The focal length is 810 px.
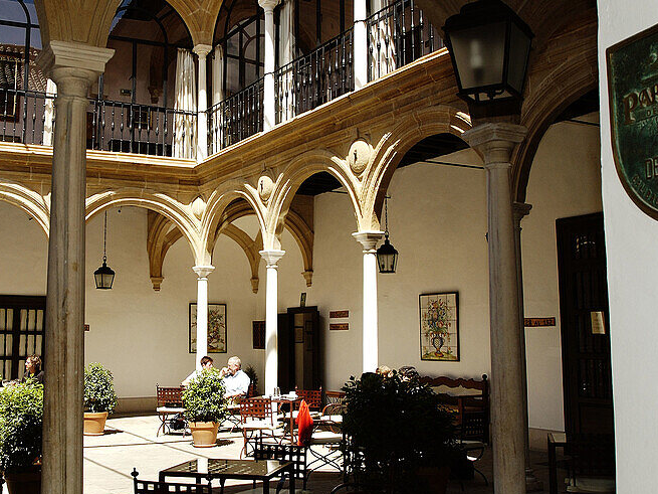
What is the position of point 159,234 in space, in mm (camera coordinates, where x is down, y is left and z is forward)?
(-259, 3676, 17342)

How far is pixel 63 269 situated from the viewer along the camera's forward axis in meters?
4.23

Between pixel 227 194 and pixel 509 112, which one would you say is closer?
pixel 509 112

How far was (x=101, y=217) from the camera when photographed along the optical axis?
56.0 feet

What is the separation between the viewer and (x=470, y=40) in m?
4.32

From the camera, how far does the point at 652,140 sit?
73.1 inches

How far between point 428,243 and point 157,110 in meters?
5.60

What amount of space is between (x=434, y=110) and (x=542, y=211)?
3.14m

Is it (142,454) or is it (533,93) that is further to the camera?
(142,454)

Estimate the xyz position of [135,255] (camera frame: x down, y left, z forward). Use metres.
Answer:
(0.18, 4.26, 17.57)

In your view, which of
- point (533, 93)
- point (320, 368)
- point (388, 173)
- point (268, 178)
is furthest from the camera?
point (320, 368)

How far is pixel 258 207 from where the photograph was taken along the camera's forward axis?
43.4ft

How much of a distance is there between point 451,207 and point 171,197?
5.11 meters

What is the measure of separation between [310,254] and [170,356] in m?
3.86

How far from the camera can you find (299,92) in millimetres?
12759

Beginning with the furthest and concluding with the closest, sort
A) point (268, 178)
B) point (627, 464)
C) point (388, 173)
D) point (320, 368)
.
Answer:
point (320, 368) → point (268, 178) → point (388, 173) → point (627, 464)

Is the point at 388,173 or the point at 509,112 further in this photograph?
the point at 388,173

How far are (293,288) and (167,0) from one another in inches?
265

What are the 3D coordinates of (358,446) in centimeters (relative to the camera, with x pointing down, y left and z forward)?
(157, -22, 652)

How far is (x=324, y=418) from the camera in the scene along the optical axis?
12181mm

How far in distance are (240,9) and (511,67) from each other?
11.4m

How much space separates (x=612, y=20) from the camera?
6.39ft

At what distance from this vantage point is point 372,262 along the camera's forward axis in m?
10.9
